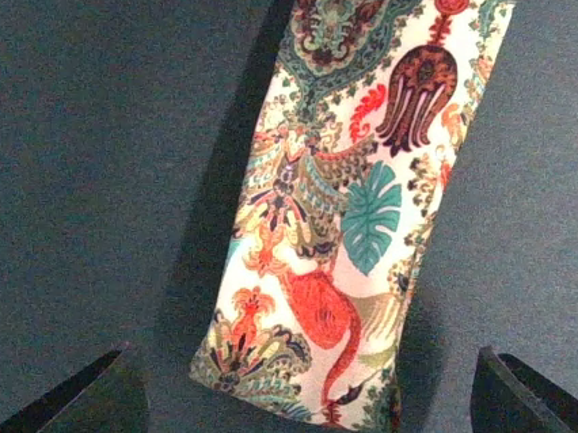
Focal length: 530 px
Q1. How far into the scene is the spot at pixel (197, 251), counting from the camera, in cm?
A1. 11.5 centimeters

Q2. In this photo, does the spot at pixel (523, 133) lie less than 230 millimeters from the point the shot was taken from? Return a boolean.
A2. True

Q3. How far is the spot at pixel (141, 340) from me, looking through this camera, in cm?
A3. 11.8 centimeters

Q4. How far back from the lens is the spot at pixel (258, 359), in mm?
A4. 94 millimeters

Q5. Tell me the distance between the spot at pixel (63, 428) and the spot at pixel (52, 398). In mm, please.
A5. 6 millimeters

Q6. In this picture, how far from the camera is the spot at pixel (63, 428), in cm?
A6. 7.1 centimeters

